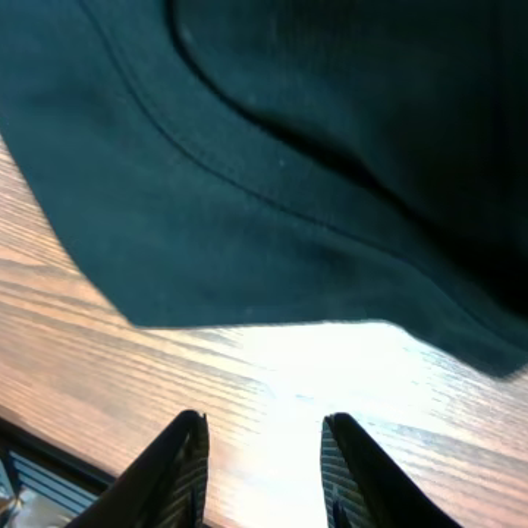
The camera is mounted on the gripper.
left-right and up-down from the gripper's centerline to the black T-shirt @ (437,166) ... Right by 0.05 metres, then up by 0.04 metres
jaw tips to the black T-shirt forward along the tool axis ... 0.08 metres
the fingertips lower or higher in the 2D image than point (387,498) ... Higher
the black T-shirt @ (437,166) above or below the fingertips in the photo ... Above
